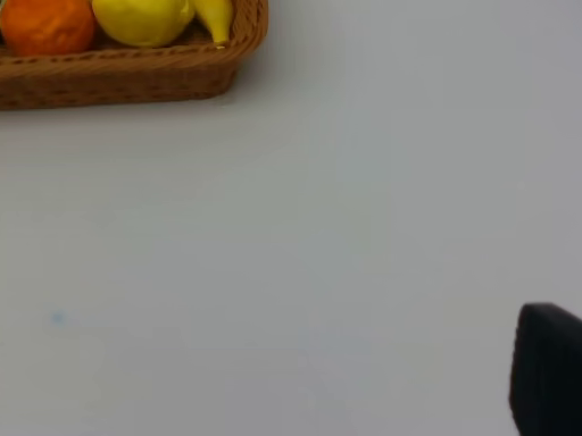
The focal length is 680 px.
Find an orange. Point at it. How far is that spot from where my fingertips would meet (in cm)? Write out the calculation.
Where the fingertips would meet: pixel (249, 343), depth ~ 12.0 cm
Orange: pixel (47, 18), depth ~ 53.8 cm
Ahead = object depth - fingertip depth = 53.8 - 12.0 = 41.8 cm
Right of the fingertips ~ -14.2 cm
Down from the fingertips ~ -14.8 cm
Distance = sqrt(ahead**2 + right**2 + down**2) = sqrt(41.8**2 + (-14.2)**2 + (-14.8)**2) = 46.6 cm
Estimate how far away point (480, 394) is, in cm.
37.4
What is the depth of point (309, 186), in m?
0.484
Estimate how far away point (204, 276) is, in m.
0.441
